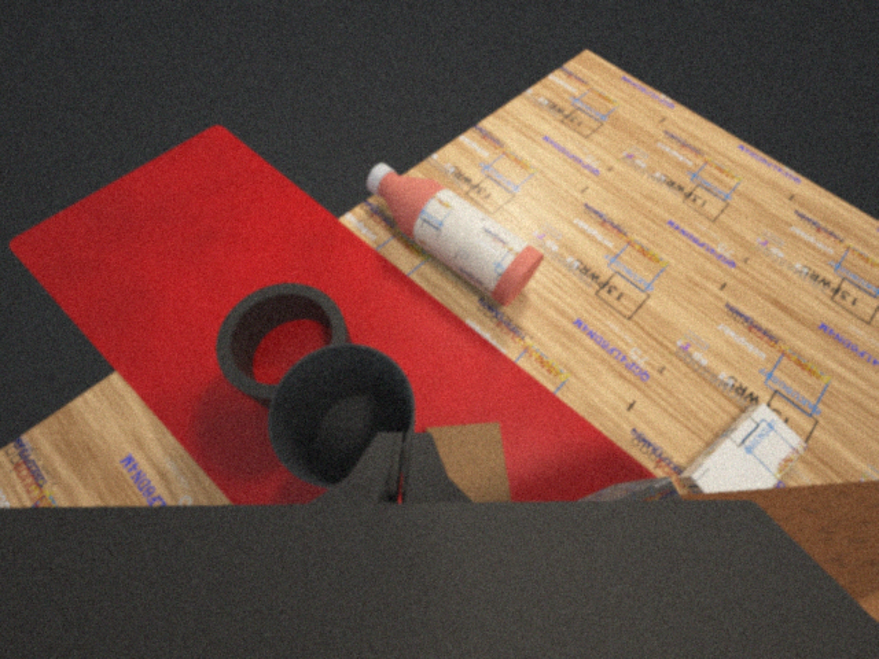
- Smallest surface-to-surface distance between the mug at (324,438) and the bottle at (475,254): 12.5 cm
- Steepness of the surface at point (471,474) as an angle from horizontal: 0 degrees
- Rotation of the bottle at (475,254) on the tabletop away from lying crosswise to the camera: 40 degrees
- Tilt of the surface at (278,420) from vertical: 1 degree
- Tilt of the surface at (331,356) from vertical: 0 degrees
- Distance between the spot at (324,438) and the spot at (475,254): 19.8 cm
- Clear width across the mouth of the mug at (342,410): 7.9 cm
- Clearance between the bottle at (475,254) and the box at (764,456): 19.9 cm
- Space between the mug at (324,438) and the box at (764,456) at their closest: 21.8 cm
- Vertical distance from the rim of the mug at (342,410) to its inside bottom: 10.4 cm
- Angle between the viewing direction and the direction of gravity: 25 degrees
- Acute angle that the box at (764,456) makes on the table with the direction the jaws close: 35 degrees
